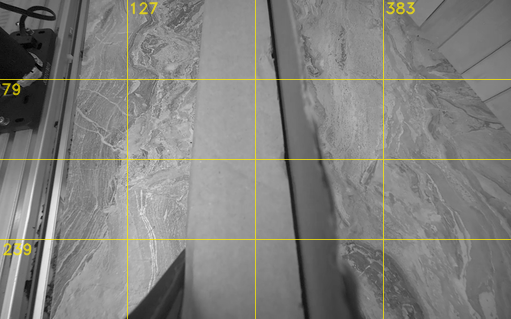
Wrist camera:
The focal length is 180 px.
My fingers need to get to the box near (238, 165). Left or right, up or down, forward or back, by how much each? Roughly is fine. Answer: left: 0 centimeters, up: 5 centimeters and forward: 1 centimeter
